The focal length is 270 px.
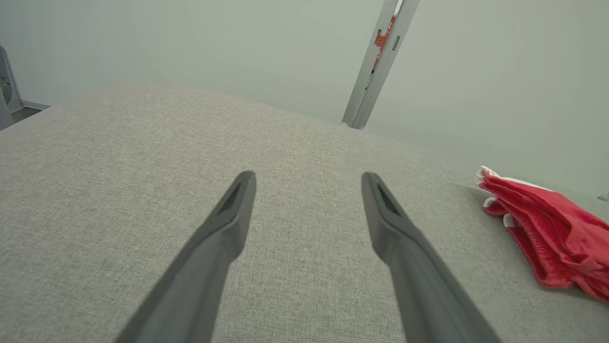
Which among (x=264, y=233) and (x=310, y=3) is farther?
(x=310, y=3)

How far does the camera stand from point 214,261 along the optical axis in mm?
70

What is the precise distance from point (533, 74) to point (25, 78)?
4.642 feet

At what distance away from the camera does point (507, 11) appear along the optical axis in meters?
0.607

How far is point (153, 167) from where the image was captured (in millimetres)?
249

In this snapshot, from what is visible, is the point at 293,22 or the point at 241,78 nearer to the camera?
the point at 293,22

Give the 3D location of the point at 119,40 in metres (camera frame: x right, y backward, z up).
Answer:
(-0.481, -0.663, 0.341)

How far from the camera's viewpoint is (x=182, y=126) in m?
0.318

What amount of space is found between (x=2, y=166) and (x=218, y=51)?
1.823 feet

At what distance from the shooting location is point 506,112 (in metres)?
0.746

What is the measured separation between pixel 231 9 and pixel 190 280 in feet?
2.330

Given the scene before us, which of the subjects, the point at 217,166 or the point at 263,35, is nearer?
the point at 217,166

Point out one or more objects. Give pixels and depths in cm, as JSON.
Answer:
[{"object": "garment", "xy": [561, 241], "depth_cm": 23.7}]

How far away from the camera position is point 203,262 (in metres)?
0.068

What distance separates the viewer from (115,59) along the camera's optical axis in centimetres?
69.0

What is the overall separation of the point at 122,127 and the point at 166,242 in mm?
175

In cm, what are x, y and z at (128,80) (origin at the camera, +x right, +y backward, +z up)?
(-49.0, -72.0, 25.5)

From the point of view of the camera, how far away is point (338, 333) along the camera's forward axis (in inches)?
6.88
